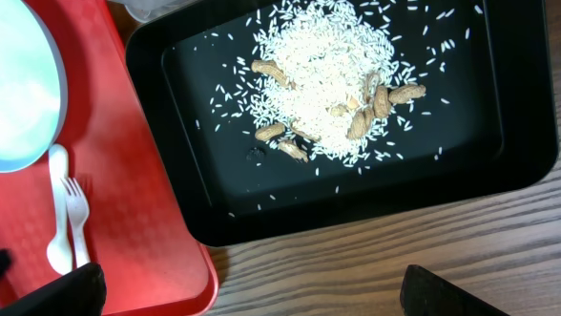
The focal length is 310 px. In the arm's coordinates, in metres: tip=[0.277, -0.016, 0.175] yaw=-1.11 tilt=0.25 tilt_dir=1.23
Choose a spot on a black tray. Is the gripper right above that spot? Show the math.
Black tray: pixel (494, 128)
Where the gripper would land: (290, 155)
Offset right in the image ≈ 0.153 m
Offset up in the image ≈ 0.029 m
Image right, in the arm's axes = (cos(yaw), sin(yaw)) = (cos(-1.11), sin(-1.11)) = (0.445, -0.896)
Image up, in the arm's axes = (-sin(yaw), cos(yaw)) = (0.896, 0.445)
Move = offset right * image right + offset up * image up = 0.153 * (0.445, -0.896) + 0.029 * (0.896, 0.445) = (0.094, -0.124) m
Target = tip + move = (0.277, -0.016) + (0.094, -0.124) = (0.371, -0.140) m
Distance to move = sqrt(0.094^2 + (-0.124)^2) = 0.156 m
Lined up (within 0.02 m)? 0.156 >= 0.02, so no
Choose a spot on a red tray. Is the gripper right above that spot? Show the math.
Red tray: pixel (161, 279)
Where the gripper would land: (290, 155)
Offset right in the image ≈ -0.132 m
Offset up in the image ≈ -0.143 m
Image right, in the arm's axes = (cos(yaw), sin(yaw)) = (cos(-1.11), sin(-1.11)) = (0.445, -0.896)
Image up, in the arm's axes = (-sin(yaw), cos(yaw)) = (0.896, 0.445)
Move = offset right * image right + offset up * image up = -0.132 * (0.445, -0.896) + (-0.143) * (0.896, 0.445) = (-0.187, 0.055) m
Target = tip + move = (0.277, -0.016) + (-0.187, 0.055) = (0.090, 0.039) m
Distance to move = sqrt((-0.187)^2 + 0.055^2) = 0.195 m
Lined up (within 0.02 m)? 0.195 >= 0.02, so no
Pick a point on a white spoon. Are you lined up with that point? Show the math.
White spoon: pixel (59, 253)
Where the gripper would land: (290, 155)
Offset right in the image ≈ -0.251 m
Offset up in the image ≈ -0.123 m
Image right, in the arm's axes = (cos(yaw), sin(yaw)) = (cos(-1.11), sin(-1.11)) = (0.445, -0.896)
Image up, in the arm's axes = (-sin(yaw), cos(yaw)) = (0.896, 0.445)
Move = offset right * image right + offset up * image up = -0.251 * (0.445, -0.896) + (-0.123) * (0.896, 0.445) = (-0.222, 0.170) m
Target = tip + move = (0.277, -0.016) + (-0.222, 0.170) = (0.055, 0.154) m
Distance to move = sqrt((-0.222)^2 + 0.170^2) = 0.280 m
Lined up (within 0.02 m)? 0.280 >= 0.02, so no
